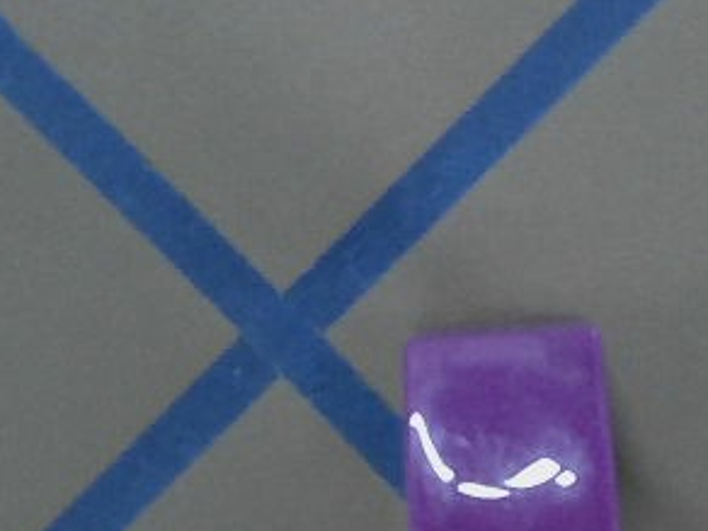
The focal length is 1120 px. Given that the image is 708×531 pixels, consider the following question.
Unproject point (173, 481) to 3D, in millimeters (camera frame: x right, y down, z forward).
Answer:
(-32, 38, 199)

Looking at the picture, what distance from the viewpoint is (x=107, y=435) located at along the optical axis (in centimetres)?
20.1

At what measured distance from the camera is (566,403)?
0.549ft

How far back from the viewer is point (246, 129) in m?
0.196

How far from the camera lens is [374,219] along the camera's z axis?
0.633 ft

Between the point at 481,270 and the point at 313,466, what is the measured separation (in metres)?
0.045

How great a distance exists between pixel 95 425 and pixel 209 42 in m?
0.070

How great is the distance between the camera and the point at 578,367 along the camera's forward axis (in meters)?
0.168

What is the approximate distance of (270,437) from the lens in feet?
0.644

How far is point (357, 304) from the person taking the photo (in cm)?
19.4

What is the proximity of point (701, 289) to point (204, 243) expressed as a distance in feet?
0.281

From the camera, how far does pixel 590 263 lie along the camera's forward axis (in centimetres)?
18.8

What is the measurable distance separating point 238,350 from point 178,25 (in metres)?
0.057

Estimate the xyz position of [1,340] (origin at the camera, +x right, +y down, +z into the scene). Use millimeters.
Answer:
(-62, 13, 203)

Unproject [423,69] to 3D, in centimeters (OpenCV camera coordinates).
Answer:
(1.2, -3.3, 19.1)

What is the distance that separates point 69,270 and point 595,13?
0.331 ft

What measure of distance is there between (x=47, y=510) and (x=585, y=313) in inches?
3.97

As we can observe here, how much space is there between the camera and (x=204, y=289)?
0.198 metres
